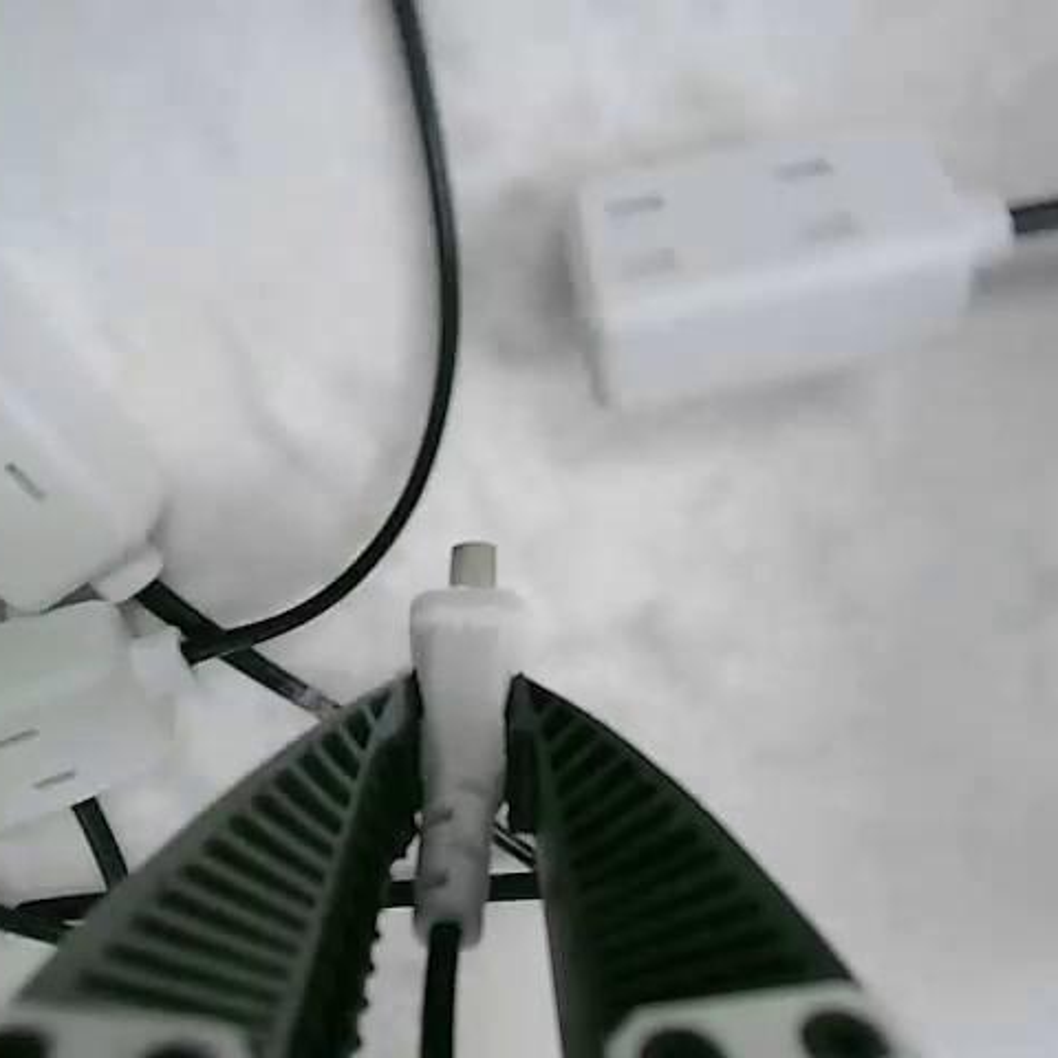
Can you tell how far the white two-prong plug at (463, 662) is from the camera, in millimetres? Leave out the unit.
121
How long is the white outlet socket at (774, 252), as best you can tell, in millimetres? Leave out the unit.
56
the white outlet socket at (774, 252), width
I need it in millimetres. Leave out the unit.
31
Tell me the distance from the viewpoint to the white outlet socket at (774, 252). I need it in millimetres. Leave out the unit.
126
